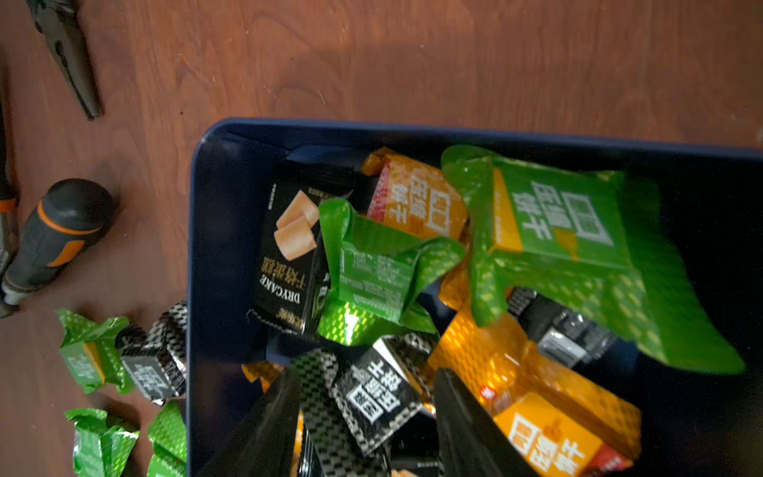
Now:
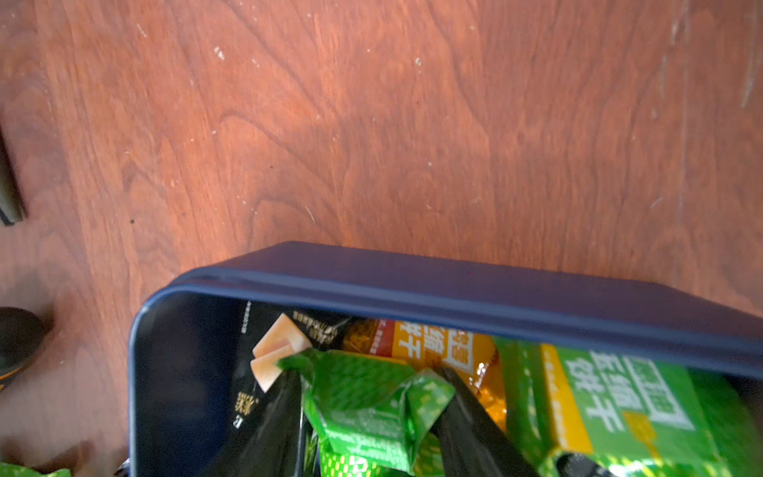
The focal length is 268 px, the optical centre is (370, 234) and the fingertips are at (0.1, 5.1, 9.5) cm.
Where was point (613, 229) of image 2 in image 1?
[581, 95]
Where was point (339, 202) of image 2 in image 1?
[345, 86]
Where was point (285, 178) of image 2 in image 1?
[302, 68]
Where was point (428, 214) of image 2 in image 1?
[418, 91]
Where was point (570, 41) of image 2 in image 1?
out of view
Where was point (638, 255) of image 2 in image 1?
[603, 117]
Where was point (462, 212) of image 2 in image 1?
[448, 87]
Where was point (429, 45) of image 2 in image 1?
out of view
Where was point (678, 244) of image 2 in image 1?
[640, 105]
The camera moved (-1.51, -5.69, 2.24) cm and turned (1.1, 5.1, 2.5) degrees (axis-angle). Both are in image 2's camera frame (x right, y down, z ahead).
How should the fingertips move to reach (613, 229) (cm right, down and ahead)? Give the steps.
In image 1: (581, 95)
Lens distortion: small
Corrected for the turn = (581, 95) rotated by (-1.1, -5.1, -2.5) degrees = (538, 102)
Disparity in y = 102 − 229 = -127 px
Pixels from centre = 102 − 234 = -132 px
Depth = (focal length × move down − pixels from centre × move ahead) / disparity = (268 × (-5.69) − (-132) × 2.24) / (-127) = (-1524.92 − (-295.68)) / (-127) = -1229.24 / (-127) = 9.7 cm
Right of the camera = (x − centre x) × depth / focal length = (613 − 370) × 9.7 / 268 = 8.8 cm
Down from the camera = (y − centre y) × depth / focal length = (229 − 234) × 9.7 / 268 = -0.2 cm
Offset = (right, down, depth) − fingertips = (8.8, -0.2, 9.7) − (0.1, 5.1, 9.5) = (8.7, -5.3, 0.2) cm
Would closing now pinch that exact spot? no
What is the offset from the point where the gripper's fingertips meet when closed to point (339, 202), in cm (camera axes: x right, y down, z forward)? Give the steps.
In image 1: (345, 86)
Lens distortion: small, but non-square pixels can throw off triangulation
Depth ≈ 12.0 cm
Right of the camera = (x − centre x) × depth / focal length = (339 − 370) × 12.0 / 268 = -1.4 cm
Down from the camera = (y − centre y) × depth / focal length = (202 − 234) × 12.0 / 268 = -1.4 cm
Offset = (right, down, depth) − fingertips = (-1.4, -1.4, 12.0) − (0.1, 5.1, 9.5) = (-1.5, -6.5, 2.5) cm
Would closing now pinch that exact spot? no
